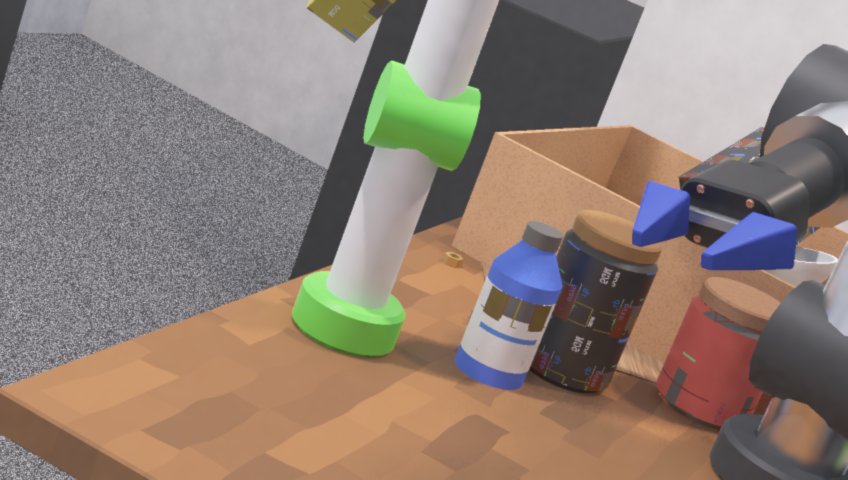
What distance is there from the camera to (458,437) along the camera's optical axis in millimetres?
1220

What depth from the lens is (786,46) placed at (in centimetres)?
200.4

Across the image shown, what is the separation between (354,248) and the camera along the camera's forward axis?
50.53 inches

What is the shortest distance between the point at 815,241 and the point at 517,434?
1.986 feet

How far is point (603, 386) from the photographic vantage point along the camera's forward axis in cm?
139.2

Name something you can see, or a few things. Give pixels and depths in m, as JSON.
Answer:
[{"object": "nut", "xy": [453, 259], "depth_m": 1.571}]

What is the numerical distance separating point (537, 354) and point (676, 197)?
40.4 cm

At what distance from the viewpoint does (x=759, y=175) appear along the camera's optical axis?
1007 millimetres

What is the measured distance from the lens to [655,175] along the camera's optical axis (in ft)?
6.021

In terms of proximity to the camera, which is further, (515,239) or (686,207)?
(515,239)

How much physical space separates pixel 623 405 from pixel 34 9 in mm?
3894

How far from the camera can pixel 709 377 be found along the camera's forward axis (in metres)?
1.396

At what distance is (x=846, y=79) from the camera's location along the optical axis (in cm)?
108.8

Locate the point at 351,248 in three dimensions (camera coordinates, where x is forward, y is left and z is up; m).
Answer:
(1.285, 0.055, -0.006)

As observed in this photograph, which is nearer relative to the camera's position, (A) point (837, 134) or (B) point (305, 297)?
(A) point (837, 134)

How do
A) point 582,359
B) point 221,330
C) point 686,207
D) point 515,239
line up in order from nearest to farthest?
point 686,207
point 221,330
point 582,359
point 515,239

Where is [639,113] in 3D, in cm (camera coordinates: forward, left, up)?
(208.8, -26.6, 15.6)

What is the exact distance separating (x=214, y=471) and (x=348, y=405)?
180mm
